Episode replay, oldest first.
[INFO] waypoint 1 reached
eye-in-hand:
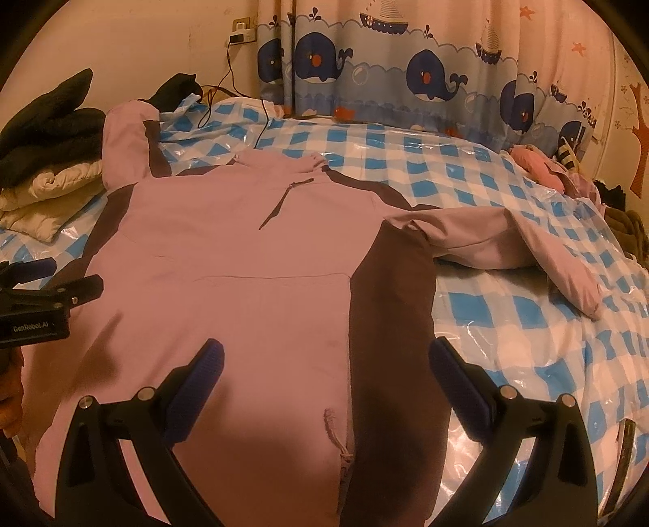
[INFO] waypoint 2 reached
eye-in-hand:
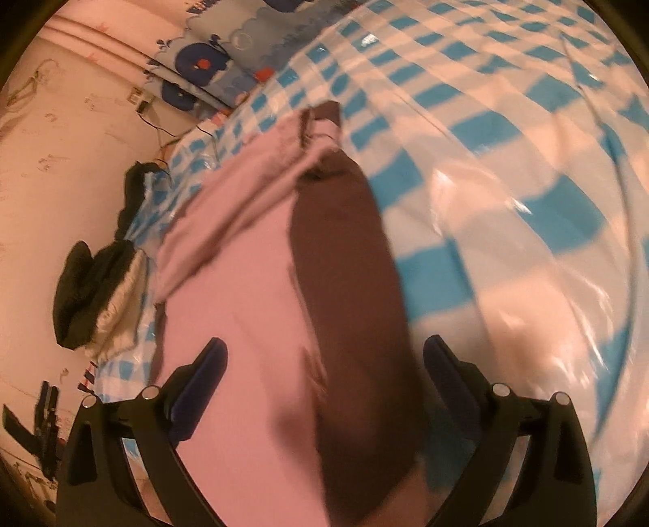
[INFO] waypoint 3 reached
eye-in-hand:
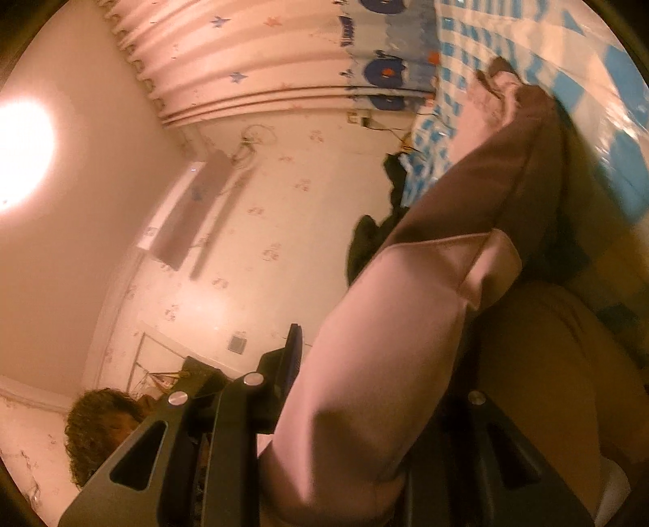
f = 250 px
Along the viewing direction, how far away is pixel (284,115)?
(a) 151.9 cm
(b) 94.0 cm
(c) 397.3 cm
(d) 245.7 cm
a
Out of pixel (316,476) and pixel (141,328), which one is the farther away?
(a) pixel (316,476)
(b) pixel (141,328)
b
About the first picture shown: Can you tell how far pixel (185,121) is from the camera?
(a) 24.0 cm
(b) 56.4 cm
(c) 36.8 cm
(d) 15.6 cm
b
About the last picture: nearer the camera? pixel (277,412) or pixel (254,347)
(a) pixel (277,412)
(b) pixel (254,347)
a
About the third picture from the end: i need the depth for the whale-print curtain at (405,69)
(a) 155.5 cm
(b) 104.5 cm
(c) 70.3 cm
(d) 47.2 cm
c
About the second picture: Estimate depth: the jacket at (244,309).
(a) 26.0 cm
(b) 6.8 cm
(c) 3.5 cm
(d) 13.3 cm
a
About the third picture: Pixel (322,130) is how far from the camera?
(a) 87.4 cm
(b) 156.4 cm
b
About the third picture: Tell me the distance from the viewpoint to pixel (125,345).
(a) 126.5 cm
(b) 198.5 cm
a
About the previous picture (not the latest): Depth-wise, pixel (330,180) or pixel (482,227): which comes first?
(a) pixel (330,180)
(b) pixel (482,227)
b
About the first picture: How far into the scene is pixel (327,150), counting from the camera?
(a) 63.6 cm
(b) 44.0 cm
a
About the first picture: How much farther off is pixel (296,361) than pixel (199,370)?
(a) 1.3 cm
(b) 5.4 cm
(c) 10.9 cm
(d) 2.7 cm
c
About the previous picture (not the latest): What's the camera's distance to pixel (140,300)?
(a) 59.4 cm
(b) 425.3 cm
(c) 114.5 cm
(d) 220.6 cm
a
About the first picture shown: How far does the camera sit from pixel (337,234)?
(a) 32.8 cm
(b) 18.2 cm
a
